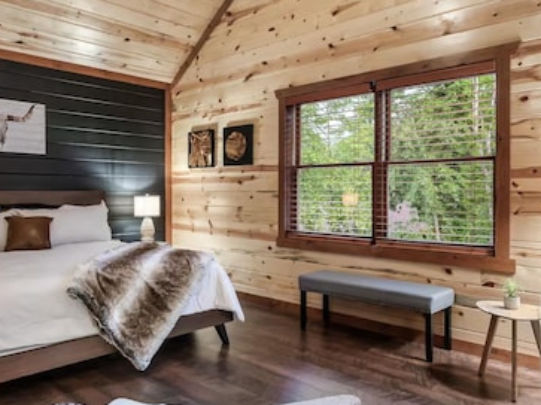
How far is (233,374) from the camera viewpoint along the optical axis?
289cm

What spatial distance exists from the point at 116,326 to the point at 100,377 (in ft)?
1.03

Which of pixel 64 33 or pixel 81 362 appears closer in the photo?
pixel 81 362

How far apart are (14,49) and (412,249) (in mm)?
3875

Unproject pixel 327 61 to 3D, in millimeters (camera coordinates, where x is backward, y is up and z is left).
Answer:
(-4165, 1189, -470)

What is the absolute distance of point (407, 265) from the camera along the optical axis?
3.72m

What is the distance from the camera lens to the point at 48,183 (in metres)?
4.70

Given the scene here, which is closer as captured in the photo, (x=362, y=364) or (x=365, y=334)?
(x=362, y=364)

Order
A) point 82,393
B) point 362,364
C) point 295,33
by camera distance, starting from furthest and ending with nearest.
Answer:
1. point 295,33
2. point 362,364
3. point 82,393

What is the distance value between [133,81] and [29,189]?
1643 mm

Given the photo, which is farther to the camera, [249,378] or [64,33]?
[64,33]

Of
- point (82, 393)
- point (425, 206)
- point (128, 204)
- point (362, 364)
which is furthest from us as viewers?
point (128, 204)

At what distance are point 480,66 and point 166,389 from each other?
285cm

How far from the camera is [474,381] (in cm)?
287

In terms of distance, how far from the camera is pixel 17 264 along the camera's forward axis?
2928 millimetres

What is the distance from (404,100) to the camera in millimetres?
3788

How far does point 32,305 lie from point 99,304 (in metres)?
0.36

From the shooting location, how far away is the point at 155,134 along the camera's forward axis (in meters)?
5.57

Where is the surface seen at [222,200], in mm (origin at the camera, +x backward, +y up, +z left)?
(-5077, 25, 502)

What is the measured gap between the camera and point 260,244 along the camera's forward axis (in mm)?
4739

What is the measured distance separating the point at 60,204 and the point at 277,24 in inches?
106

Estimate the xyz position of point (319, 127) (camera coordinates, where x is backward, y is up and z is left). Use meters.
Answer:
(-4.36, 0.67, -0.43)

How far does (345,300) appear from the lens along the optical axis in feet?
13.3
